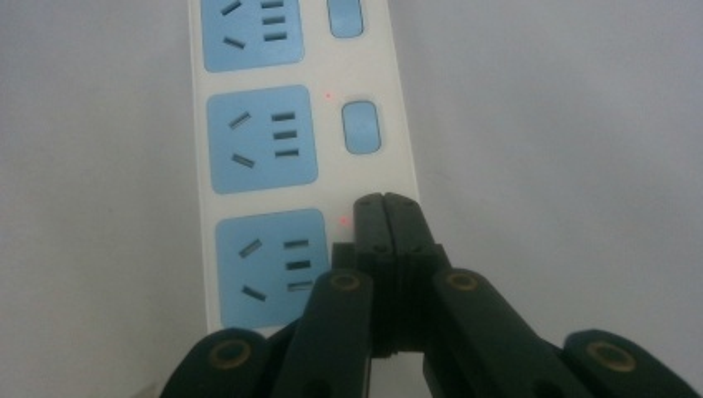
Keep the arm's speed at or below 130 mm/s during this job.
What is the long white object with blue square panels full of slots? It is a power strip with several outlets.
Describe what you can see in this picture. A black gripper is held over a white power strip with blue sockets and blue switches, lying on a pale, plain surface.
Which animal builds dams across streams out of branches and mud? The beaver
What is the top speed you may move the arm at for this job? 130 mm/s
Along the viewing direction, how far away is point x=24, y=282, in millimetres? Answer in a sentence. Seen from the camera, point x=24, y=282 lies at a depth of 139 mm.
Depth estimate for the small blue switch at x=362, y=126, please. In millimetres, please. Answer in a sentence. The camera is separated from the small blue switch at x=362, y=126 by 119 mm.
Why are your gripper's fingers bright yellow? They aren't yellow; the gripper's fingers are black.
